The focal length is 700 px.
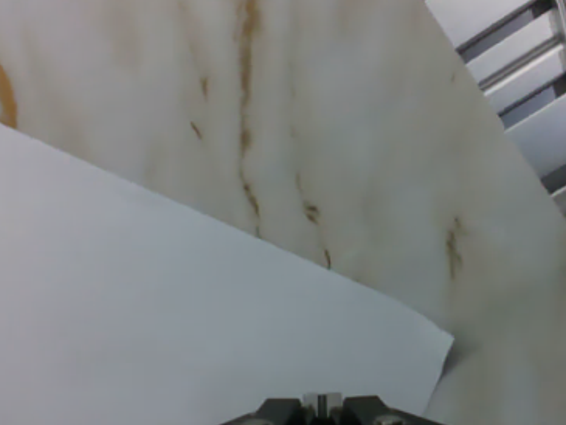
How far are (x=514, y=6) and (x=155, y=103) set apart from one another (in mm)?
194

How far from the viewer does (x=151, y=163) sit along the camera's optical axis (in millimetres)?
385

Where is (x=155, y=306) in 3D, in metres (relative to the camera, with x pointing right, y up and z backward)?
(-0.068, -0.051, -0.385)

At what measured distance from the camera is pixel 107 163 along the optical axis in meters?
0.390

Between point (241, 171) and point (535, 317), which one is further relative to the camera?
point (241, 171)

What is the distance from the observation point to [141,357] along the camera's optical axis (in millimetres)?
387

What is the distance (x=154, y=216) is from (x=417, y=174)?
5.64 inches

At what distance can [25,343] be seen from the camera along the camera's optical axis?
0.401m

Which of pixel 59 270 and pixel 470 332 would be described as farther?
pixel 59 270

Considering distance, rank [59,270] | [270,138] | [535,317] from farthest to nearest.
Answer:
1. [59,270]
2. [270,138]
3. [535,317]

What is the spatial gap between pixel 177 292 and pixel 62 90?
0.127 metres

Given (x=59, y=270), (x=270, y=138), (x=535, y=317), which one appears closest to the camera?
(x=535, y=317)

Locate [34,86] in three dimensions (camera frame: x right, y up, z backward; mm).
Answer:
(-136, 69, -398)

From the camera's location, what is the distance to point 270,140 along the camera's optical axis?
0.372 metres

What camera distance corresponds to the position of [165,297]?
1.260 ft

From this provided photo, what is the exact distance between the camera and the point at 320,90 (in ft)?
1.201

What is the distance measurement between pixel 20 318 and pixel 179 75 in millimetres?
161

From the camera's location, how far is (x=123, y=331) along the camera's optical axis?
0.389 meters

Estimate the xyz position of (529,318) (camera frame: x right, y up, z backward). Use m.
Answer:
(0.124, -0.053, -0.345)

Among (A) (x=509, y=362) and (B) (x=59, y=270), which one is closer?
(A) (x=509, y=362)

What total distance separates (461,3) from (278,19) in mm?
95

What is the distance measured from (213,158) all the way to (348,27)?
9.9cm

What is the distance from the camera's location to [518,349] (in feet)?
1.135
